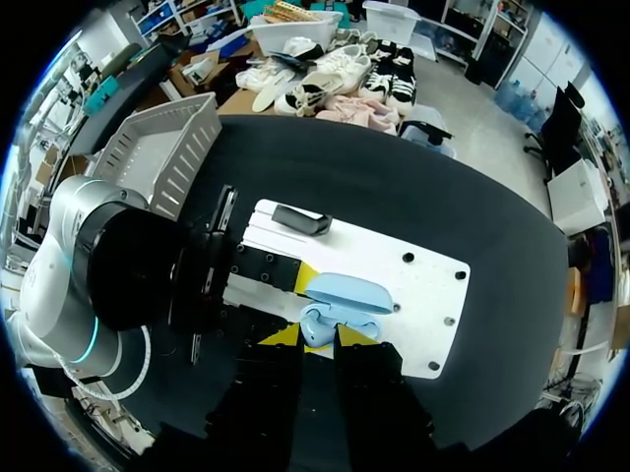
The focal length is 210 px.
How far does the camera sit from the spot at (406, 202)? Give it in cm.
26 centimeters

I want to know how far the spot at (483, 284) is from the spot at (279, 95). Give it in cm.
77 centimeters

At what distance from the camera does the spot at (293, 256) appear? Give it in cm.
24 centimeters

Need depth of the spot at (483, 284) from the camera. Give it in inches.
9 inches

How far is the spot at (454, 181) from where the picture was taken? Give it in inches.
10 inches

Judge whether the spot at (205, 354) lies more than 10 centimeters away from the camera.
yes

